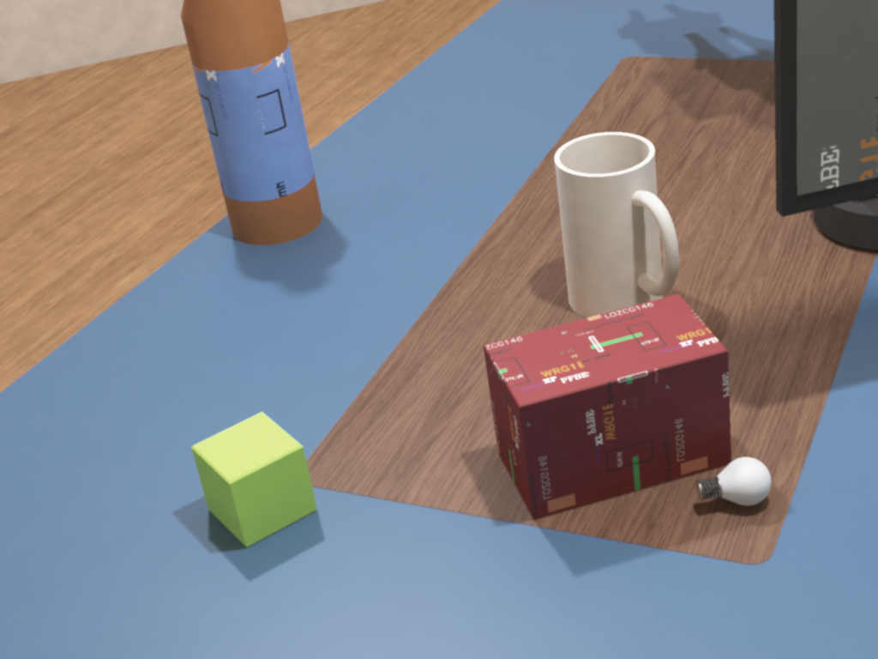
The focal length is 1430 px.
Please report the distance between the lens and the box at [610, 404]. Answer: 79.2 cm
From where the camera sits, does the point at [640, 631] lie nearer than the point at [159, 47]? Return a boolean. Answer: true
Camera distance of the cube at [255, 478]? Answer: 81.6 cm
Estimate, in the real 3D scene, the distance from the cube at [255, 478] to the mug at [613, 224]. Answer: 29.8 cm
